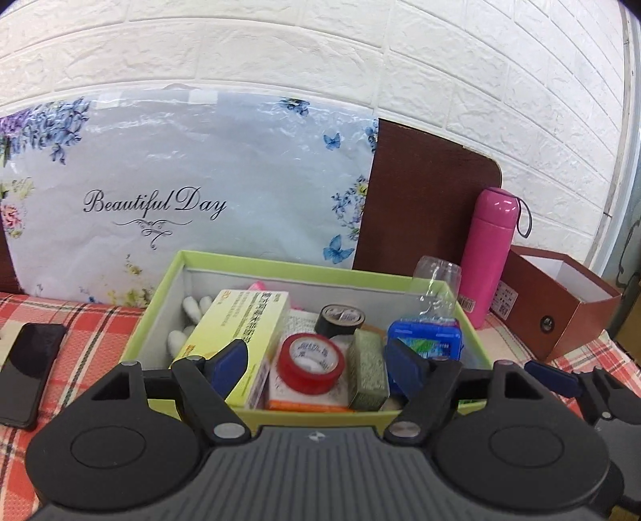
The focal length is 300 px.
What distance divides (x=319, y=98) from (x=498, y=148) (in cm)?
27.6

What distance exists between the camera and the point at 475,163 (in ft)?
1.106

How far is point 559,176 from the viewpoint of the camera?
1.318 ft

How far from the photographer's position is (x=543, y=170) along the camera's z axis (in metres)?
0.388

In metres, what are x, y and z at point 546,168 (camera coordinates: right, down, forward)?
(0.409, -0.182, 0.388)

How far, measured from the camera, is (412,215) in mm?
353

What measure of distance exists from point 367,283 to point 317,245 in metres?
0.081

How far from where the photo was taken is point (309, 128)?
0.279m

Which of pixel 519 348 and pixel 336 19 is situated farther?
pixel 519 348

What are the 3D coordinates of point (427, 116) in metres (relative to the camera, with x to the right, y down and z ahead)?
(0.138, -0.192, 0.316)

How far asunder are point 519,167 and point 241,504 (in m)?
0.522

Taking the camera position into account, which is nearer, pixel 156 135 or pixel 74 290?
pixel 156 135

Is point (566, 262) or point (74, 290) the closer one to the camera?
point (74, 290)

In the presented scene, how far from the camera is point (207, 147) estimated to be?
0.266 metres

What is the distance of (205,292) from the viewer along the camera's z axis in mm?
288

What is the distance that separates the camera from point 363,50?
0.264 meters

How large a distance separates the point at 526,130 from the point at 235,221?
1.489 feet

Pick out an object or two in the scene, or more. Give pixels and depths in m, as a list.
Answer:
- brown open box (561, 301): 0.301 m
- black tape roll (339, 319): 0.254 m
- brown board (425, 209): 0.353 m
- pink flask (487, 257): 0.346 m
- red tape roll (311, 363): 0.199 m
- floral bag (192, 192): 0.284 m
